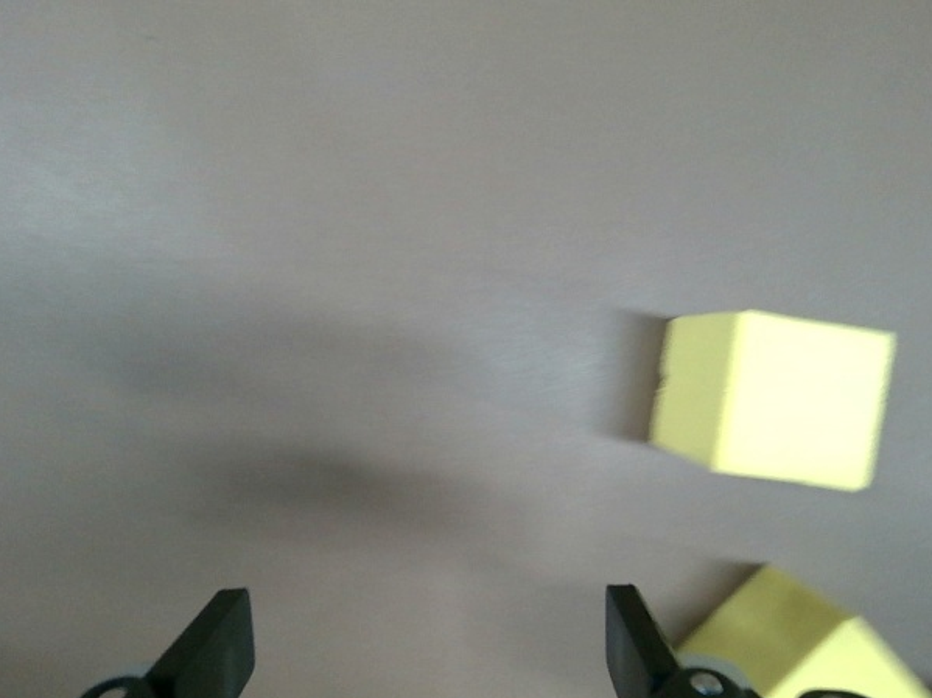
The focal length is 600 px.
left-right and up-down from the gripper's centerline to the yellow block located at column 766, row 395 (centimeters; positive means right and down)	(12, -5)
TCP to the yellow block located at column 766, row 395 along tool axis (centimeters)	6
